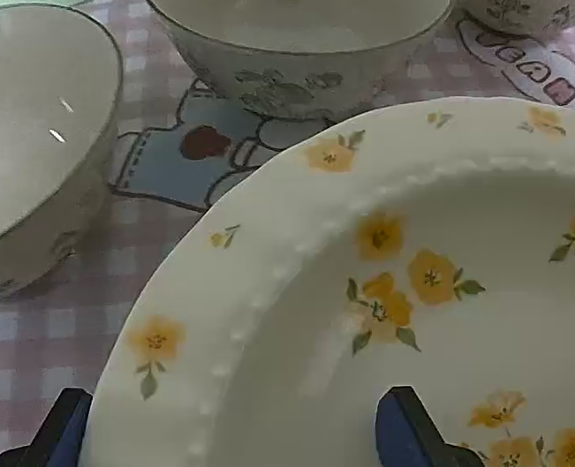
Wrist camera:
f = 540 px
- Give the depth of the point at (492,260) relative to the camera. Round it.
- 14 cm
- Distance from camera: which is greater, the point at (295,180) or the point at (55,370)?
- the point at (55,370)
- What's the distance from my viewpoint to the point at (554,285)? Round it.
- 14 cm
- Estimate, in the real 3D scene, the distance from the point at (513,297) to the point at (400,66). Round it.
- 10 cm
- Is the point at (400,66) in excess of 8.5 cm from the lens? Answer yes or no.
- yes
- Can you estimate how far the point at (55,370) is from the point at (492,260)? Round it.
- 15 cm
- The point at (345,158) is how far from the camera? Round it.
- 13 cm
